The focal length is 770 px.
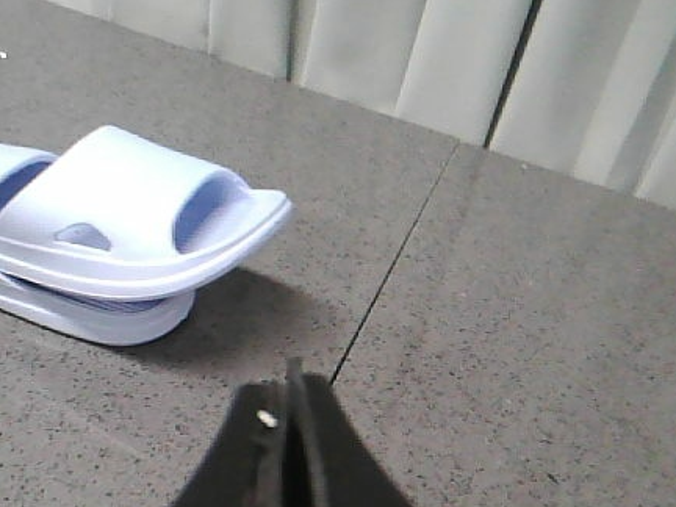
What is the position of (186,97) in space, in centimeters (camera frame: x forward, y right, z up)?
(68.3, -13.6, 14.1)

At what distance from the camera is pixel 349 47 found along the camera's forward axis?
2.345 feet

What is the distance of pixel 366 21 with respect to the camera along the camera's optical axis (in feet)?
2.29

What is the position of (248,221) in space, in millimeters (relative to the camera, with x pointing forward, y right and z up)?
(387, -45, 16)

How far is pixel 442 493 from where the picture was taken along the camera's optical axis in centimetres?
39.1

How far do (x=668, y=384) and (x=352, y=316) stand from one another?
197mm

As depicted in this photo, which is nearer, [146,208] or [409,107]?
[146,208]

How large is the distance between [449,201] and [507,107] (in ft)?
0.41

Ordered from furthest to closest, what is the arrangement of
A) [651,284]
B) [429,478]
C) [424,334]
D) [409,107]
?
1. [409,107]
2. [651,284]
3. [424,334]
4. [429,478]

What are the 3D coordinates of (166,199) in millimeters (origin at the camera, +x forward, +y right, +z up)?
(384, -87, 27)

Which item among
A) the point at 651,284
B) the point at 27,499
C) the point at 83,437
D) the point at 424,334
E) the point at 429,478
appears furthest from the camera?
the point at 651,284

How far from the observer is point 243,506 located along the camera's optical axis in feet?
0.26

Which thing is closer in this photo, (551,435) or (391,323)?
(551,435)

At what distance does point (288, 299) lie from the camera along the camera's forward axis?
1.591 ft

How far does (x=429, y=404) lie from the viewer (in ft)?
1.44

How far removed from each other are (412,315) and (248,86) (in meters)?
0.33

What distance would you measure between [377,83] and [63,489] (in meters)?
0.49

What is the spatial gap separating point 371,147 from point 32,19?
0.38 m

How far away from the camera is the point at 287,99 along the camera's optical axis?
72.2cm

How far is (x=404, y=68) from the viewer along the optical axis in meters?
0.71

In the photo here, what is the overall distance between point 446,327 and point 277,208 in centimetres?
15.8

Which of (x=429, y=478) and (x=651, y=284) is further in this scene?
(x=651, y=284)

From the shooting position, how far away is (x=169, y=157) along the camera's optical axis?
411 millimetres
